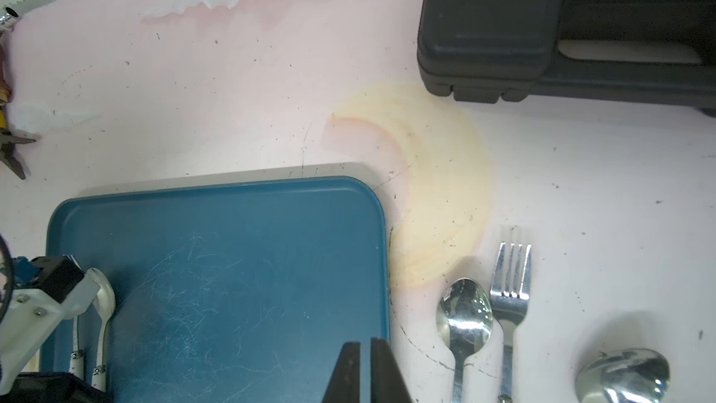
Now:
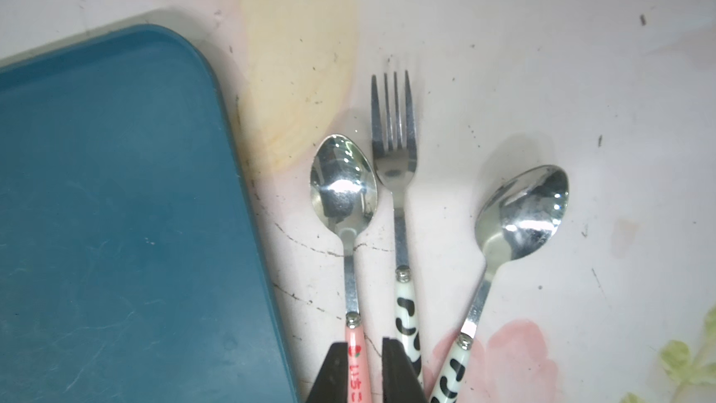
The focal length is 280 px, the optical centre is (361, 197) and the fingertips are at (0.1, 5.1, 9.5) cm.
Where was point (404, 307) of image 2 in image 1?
out of view
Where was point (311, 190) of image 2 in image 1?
[439, 314]
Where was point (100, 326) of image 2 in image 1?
[251, 368]
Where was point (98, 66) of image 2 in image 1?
[304, 190]
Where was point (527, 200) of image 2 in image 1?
[628, 374]
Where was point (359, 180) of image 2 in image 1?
[480, 319]
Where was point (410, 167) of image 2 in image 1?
[521, 313]
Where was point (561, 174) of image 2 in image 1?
[662, 359]
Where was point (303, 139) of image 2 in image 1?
[436, 269]
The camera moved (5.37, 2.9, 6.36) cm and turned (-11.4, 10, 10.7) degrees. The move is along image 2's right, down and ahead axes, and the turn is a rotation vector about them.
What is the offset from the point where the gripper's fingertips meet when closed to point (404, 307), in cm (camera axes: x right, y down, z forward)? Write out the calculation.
Same point in image 1: out of view, so can't triangulate
Estimated depth ≈ 15.1 cm
Right of the camera ≈ 2.3 cm
Down from the camera ≈ 5.5 cm
From the fingertips = (right, down, depth) − fingertips = (2.3, 5.5, 15.1) − (0.1, 5.1, 9.5) = (2.2, 0.4, 5.6) cm
Between the fingers? no
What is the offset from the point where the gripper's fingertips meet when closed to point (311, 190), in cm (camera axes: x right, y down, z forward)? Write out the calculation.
Same point in image 1: (439, 314)
Lens distortion: small
With the camera's turn undone = (439, 314) rotated by (11.4, -10, -10.7) degrees = (399, 240)
Parallax in x = 399 − 311 = 88 px
Pixels from centre = 399 − 361 = 38 px
Depth = (focal length × move right − pixels from centre × move ahead) / parallax = (280 × 5.37 − 38 × 6.36) / 88 = (1503.6 − 241.68) / 88 = 1261.92 / 88 = 14.3 cm
Right of the camera = (x − centre x) × depth / focal length = (311 − 361) × 14.3 / 280 = -2.6 cm
Down from the camera = (y − centre y) × depth / focal length = (190 − 197) × 14.3 / 280 = -0.4 cm
From the fingertips = (right, down, depth) − fingertips = (-2.6, -0.4, 14.3) − (0.1, 5.1, 9.5) = (-2.7, -5.5, 4.8) cm
Between the fingers? no
